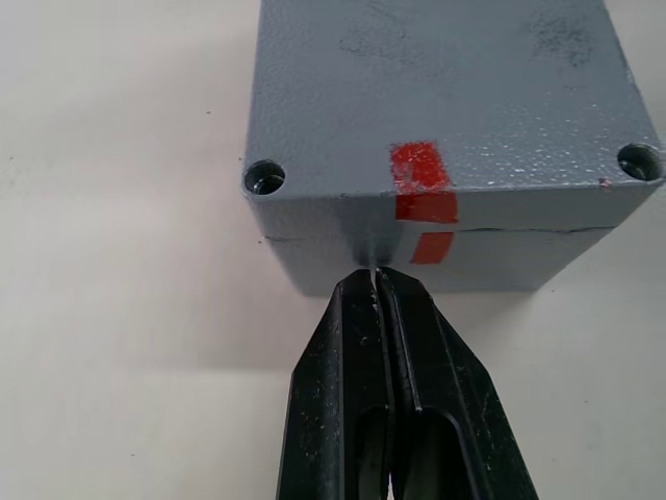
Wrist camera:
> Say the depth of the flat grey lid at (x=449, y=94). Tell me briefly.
The depth is 3.2 inches.
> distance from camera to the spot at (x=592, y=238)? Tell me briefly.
Estimated at 3.5 inches.
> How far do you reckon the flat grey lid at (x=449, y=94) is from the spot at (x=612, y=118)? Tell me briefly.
~1.2 inches
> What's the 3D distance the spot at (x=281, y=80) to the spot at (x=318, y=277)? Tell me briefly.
Estimated: 1.9 inches.
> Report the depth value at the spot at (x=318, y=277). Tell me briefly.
About 4.2 inches.
